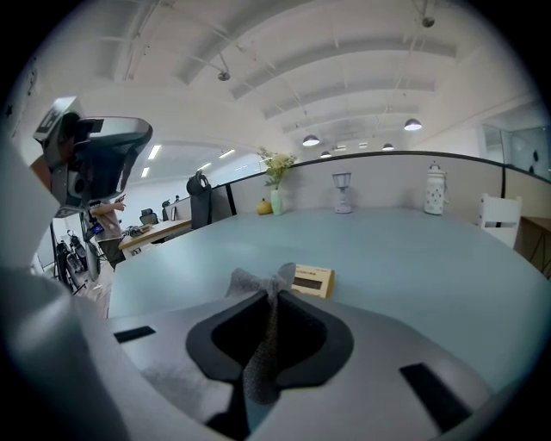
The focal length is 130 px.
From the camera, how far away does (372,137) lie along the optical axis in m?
4.13

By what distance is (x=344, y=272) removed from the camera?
0.19 m

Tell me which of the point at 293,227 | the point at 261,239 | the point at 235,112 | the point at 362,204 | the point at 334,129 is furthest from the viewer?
the point at 334,129

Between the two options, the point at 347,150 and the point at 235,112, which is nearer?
the point at 235,112

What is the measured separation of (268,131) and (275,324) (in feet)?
16.64

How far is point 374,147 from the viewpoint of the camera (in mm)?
4223

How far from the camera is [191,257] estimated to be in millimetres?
330

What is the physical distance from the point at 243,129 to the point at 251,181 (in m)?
3.34

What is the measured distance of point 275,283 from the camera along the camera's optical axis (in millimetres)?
102

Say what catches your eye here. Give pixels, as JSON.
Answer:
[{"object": "grey cloth", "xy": [262, 377]}]

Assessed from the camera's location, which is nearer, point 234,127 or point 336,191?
point 336,191

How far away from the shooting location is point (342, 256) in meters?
0.23

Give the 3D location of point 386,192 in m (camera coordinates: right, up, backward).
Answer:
(0.504, 0.146, -0.470)

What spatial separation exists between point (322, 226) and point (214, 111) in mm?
3593

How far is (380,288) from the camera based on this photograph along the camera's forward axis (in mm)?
138

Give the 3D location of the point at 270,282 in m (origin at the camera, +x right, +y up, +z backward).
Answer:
(-0.004, -0.048, -0.102)

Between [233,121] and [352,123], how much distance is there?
444.7cm

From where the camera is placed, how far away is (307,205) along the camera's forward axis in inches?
26.94
